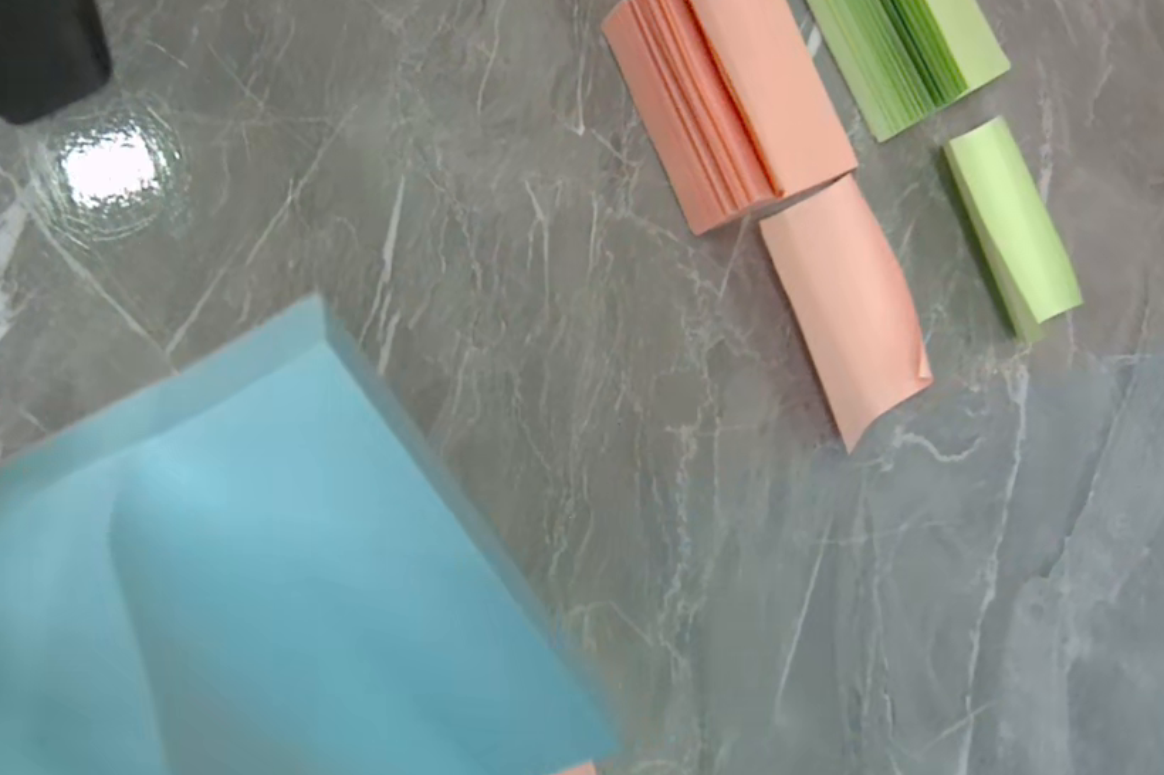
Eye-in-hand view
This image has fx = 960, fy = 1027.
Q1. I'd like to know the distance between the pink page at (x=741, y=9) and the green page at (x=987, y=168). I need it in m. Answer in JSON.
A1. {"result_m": 0.115}

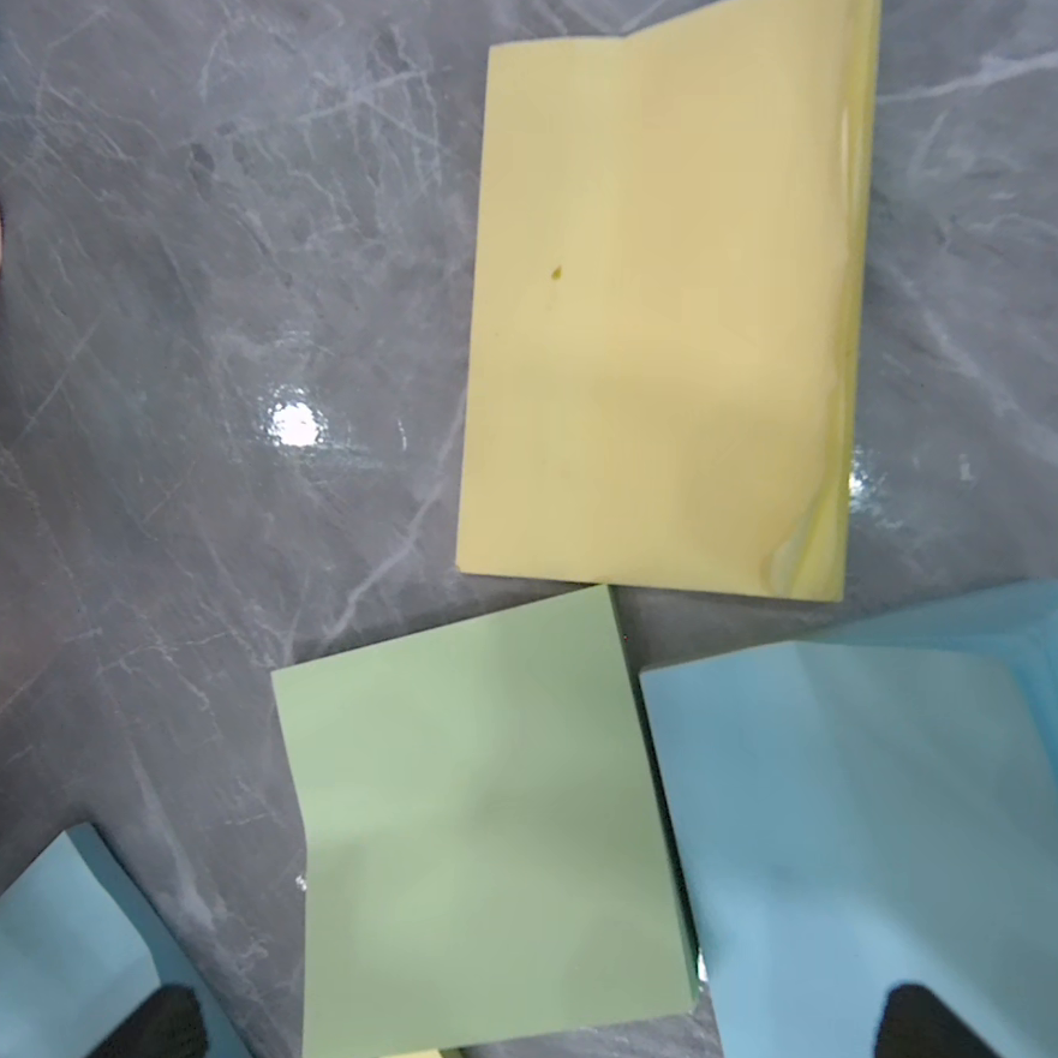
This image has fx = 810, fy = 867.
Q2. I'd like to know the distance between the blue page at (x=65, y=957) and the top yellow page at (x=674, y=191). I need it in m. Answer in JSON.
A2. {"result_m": 0.210}

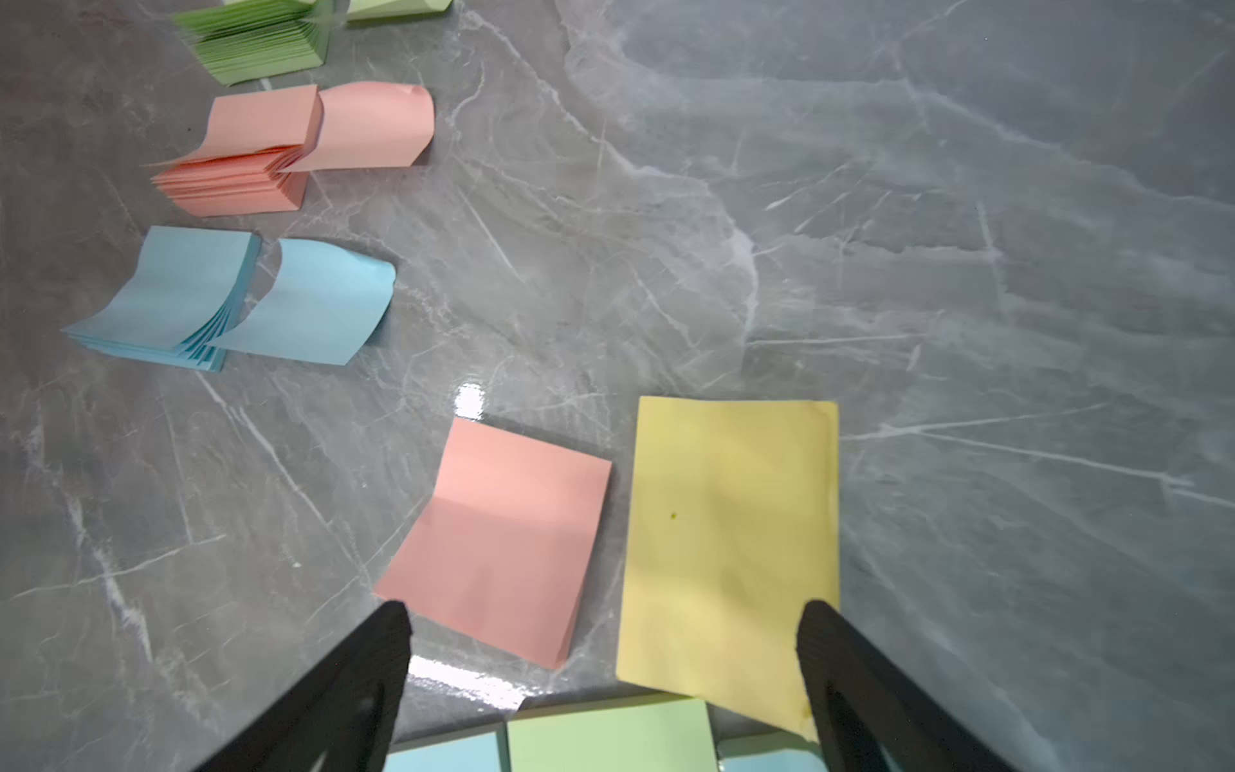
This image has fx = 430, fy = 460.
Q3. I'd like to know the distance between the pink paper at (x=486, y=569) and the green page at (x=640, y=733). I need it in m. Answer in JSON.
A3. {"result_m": 0.081}

